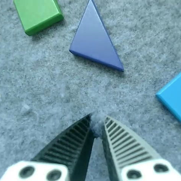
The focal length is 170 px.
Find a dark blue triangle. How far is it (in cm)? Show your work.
Location: (95, 40)
Opposite edges: (70, 52), (108, 34)
Size in the image = sqrt((108 - 70)**2 + (52 - 34)**2) = 42 px
Actual size ~ 3.2 cm
Distance from the camera = focal length * actual size / size in the image = 170 * 3.2 / 42 = 13.0 cm
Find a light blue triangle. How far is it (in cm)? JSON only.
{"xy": [179, 96], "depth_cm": 11.7}
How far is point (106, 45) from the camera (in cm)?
13.0
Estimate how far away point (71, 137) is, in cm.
10.1
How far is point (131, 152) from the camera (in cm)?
8.7
